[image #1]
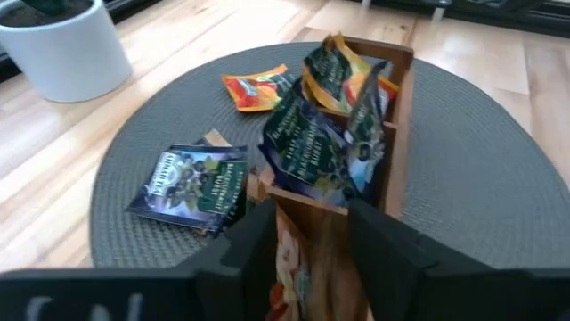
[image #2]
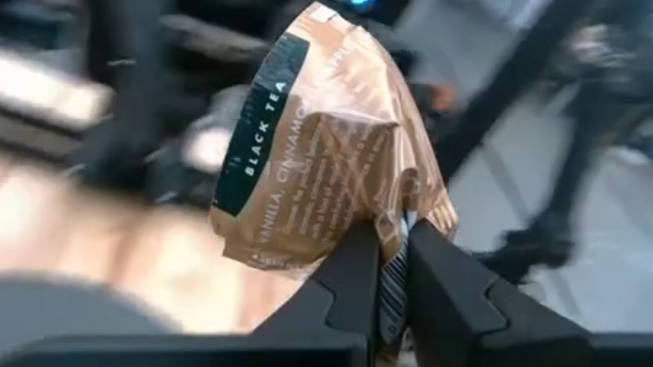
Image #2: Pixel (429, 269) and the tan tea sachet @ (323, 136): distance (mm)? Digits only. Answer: 36
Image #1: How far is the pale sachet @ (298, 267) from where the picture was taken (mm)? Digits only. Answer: 146
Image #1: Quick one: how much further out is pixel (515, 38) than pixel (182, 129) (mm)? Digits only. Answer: 120
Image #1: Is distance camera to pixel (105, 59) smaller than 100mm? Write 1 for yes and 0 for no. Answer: 0
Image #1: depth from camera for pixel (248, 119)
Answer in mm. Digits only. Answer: 270
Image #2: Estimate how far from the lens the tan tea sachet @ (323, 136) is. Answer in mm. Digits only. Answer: 99
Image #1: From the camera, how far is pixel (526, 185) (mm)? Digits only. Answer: 220
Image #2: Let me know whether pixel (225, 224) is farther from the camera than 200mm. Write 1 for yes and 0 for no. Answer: 0
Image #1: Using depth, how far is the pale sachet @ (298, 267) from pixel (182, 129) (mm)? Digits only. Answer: 174
